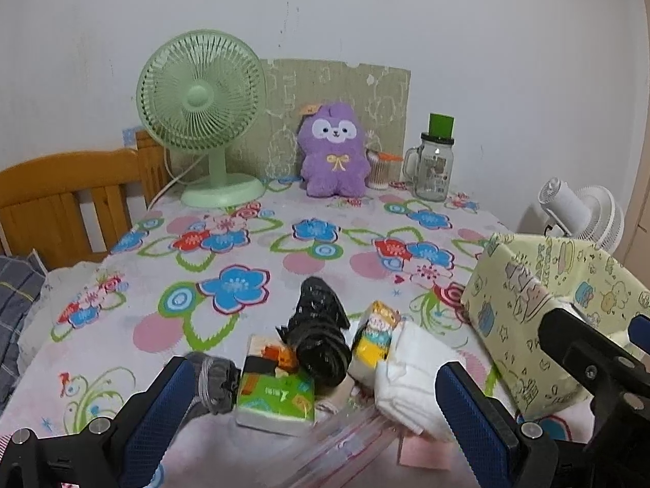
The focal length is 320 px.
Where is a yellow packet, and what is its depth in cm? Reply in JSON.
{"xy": [375, 338], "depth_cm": 24.0}
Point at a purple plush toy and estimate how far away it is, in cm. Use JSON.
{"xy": [335, 149], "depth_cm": 58.3}
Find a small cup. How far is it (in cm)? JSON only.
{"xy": [378, 167], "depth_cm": 64.4}
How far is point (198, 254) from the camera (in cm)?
41.5
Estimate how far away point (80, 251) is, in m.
0.730
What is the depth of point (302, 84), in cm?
61.0
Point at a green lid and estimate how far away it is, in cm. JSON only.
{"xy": [441, 126], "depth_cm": 55.1}
